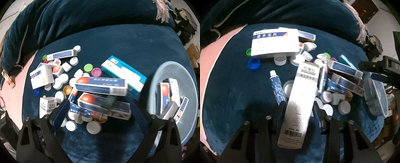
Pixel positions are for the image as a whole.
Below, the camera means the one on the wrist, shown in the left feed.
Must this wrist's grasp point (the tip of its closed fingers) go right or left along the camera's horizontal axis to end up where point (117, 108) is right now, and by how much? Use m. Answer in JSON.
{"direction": "right", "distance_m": 0.040}

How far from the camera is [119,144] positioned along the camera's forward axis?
0.488 ft

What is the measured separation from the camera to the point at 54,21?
0.758 ft

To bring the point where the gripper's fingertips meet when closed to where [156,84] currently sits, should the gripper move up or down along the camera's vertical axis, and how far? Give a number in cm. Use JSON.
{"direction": "up", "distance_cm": 2.7}

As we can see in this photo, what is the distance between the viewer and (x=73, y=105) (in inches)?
7.17

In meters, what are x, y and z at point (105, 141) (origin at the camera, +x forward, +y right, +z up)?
(0.157, 0.018, -0.166)

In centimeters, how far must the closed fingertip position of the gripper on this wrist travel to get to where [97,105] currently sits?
3.9

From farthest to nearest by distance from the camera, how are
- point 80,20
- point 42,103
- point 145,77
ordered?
point 80,20
point 145,77
point 42,103

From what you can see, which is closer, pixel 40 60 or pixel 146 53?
pixel 146 53

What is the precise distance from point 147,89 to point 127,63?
0.11 m

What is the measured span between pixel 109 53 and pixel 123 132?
0.26 metres

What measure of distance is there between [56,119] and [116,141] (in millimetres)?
176

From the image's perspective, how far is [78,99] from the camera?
175mm

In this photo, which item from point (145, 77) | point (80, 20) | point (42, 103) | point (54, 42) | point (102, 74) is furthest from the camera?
point (54, 42)

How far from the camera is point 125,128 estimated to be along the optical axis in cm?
16.6

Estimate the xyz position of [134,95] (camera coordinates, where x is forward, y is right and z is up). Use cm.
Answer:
(19.6, 9.9, -4.3)

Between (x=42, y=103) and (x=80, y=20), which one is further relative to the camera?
(x=80, y=20)

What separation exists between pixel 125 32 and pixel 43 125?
0.41 metres

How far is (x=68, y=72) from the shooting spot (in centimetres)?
24.8

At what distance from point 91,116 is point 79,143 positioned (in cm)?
10.2

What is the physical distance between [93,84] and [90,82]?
0.035 ft

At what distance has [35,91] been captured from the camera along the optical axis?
0.23 m

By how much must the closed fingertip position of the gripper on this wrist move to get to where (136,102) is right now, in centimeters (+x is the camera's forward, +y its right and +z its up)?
(-3.3, 5.2, 0.5)

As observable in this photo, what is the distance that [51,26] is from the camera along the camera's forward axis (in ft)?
0.82

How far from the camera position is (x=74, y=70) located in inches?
9.83

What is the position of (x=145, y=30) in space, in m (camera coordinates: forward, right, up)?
(0.297, 0.259, 0.277)

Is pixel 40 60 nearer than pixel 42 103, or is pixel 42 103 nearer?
pixel 42 103
